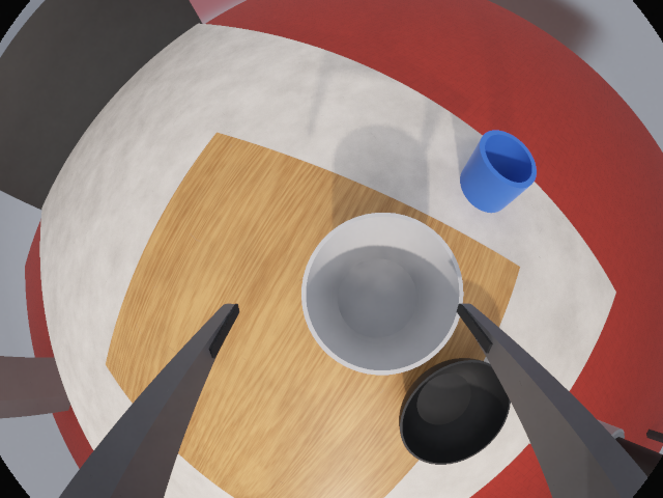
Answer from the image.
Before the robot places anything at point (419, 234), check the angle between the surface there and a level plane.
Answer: 87°.
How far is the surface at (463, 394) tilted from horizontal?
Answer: 0°.
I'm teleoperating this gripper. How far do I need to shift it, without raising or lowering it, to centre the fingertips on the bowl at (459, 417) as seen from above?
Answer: 11.1 cm.
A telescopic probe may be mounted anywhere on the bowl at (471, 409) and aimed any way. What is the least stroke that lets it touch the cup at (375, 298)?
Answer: 2.5 cm.
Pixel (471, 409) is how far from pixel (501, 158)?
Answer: 23.0 cm.
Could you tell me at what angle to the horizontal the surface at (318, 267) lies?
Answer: 87°.
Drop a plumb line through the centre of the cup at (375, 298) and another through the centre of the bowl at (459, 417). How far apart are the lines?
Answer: 10.9 cm.
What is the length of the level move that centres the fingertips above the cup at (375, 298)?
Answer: 1.8 cm.
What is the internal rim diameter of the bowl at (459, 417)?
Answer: 8.4 cm.
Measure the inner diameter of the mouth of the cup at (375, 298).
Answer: 8.1 cm.
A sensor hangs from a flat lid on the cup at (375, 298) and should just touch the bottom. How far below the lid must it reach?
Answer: 7.5 cm.
